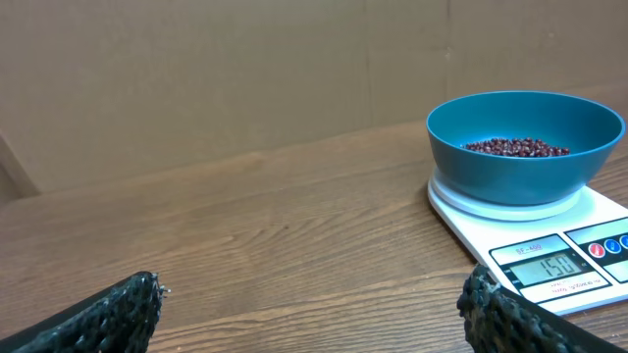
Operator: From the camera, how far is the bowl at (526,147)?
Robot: 35.7 centimetres
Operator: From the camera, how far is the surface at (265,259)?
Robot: 35.3 centimetres
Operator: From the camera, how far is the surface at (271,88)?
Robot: 57.0 centimetres
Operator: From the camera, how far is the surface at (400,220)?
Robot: 37.3 centimetres
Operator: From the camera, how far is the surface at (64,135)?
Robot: 56.7 centimetres
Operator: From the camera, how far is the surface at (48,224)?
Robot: 50.2 centimetres
